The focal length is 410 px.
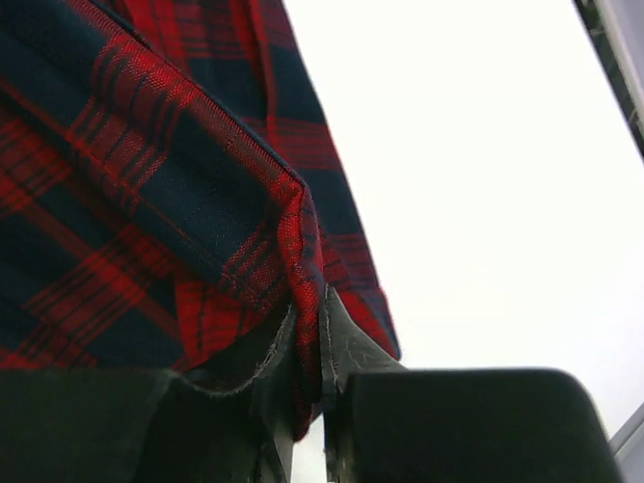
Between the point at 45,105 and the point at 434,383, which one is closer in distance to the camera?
the point at 434,383

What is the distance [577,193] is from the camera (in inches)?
15.67

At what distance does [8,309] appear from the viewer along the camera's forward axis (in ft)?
0.716

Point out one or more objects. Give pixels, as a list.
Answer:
- hem (301, 263)

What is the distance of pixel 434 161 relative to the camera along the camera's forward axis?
0.342 meters

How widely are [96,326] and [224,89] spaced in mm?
163

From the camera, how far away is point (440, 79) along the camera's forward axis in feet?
1.159

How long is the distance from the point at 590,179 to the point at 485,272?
169 millimetres

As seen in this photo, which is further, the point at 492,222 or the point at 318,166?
the point at 492,222

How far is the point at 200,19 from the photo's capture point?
261 mm

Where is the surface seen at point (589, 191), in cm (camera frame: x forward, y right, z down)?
(40.5, 26.8, -5.0)

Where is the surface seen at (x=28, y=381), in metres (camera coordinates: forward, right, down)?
(0.035, -0.025, 0.012)

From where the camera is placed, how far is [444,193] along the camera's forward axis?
1.121ft

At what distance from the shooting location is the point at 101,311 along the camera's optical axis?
0.234 m

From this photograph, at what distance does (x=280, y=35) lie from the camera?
274mm

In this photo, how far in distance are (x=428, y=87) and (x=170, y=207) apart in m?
0.251

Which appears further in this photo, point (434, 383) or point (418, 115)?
point (418, 115)

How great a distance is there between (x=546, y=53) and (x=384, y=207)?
25.1 cm
